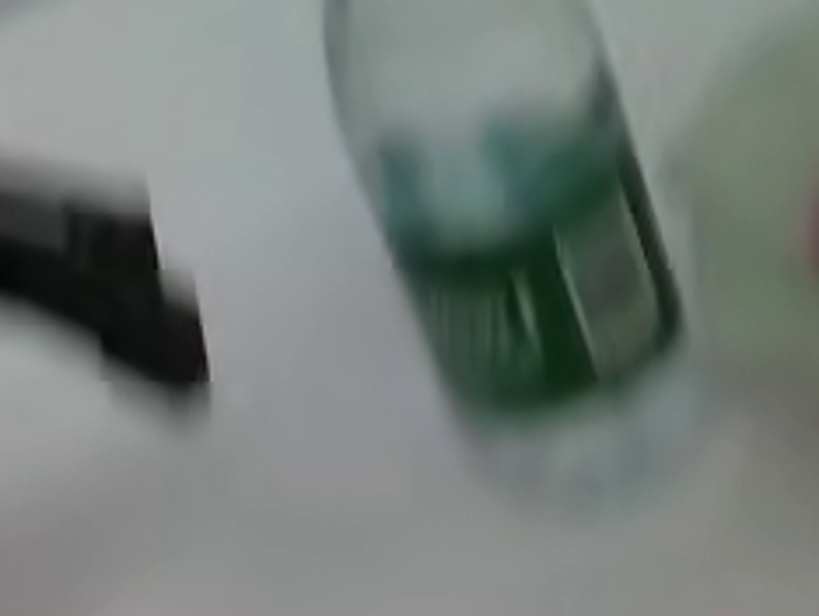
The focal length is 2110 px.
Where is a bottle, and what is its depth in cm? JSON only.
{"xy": [484, 127], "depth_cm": 43.3}
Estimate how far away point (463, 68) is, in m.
0.430
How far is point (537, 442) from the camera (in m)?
0.473
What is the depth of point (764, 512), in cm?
46.8
